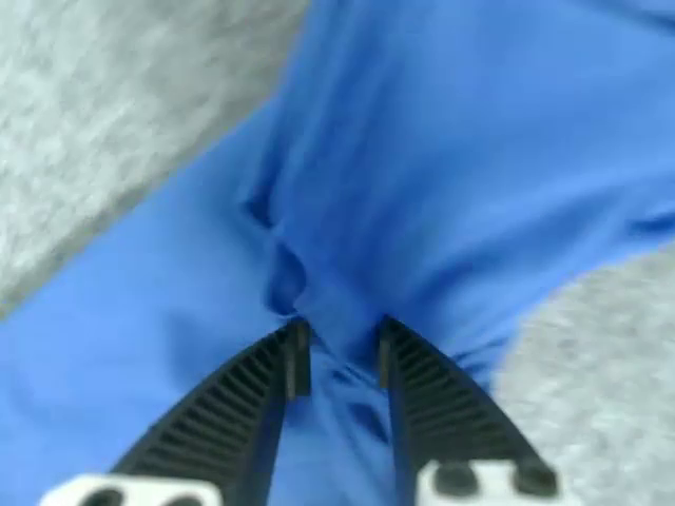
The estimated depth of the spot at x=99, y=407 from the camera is 15.0 cm.
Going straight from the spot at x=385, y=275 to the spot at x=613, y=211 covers 6.0 cm.
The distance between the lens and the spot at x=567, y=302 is 15.1 cm.
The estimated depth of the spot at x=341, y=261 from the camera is 13.3 cm.
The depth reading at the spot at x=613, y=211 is 12.2 cm.
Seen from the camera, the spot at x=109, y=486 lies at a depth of 7.1 cm.
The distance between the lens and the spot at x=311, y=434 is 14.3 cm.
